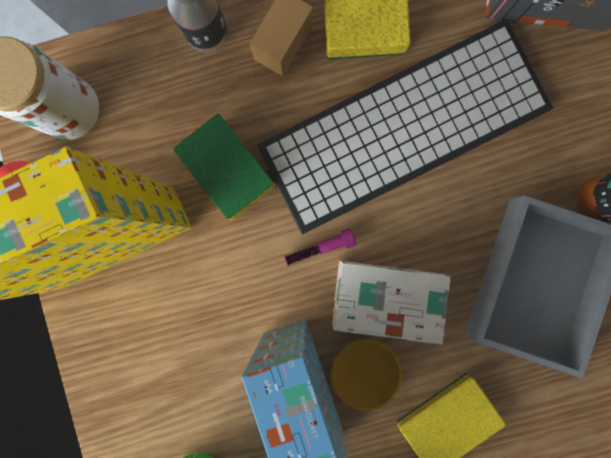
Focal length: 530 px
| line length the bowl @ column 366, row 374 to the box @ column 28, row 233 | 44.6 cm. |
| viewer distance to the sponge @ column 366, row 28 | 65.2 cm. |
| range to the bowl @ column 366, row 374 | 67.4 cm. |
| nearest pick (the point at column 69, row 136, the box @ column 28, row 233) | The box @ column 28, row 233. |
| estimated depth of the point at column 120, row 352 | 68.2 cm. |
